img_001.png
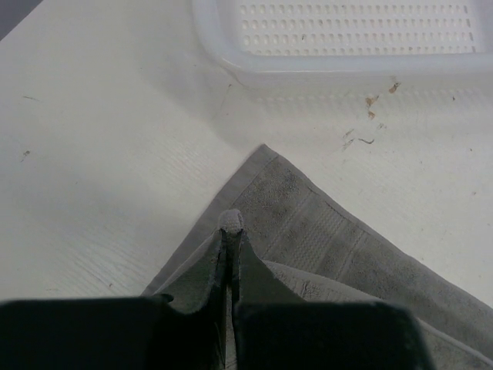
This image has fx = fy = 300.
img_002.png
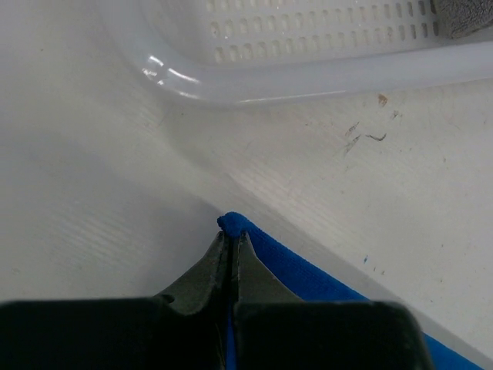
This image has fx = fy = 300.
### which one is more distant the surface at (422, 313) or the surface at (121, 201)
the surface at (422, 313)

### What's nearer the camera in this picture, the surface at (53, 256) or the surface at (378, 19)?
the surface at (53, 256)

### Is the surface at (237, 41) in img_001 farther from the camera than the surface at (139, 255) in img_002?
yes

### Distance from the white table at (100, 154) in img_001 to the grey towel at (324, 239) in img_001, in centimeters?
approx. 21.2cm

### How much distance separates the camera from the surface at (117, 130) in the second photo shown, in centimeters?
approx. 18.5cm

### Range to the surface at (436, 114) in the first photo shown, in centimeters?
approx. 31.1cm

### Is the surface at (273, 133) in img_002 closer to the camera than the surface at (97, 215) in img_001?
yes

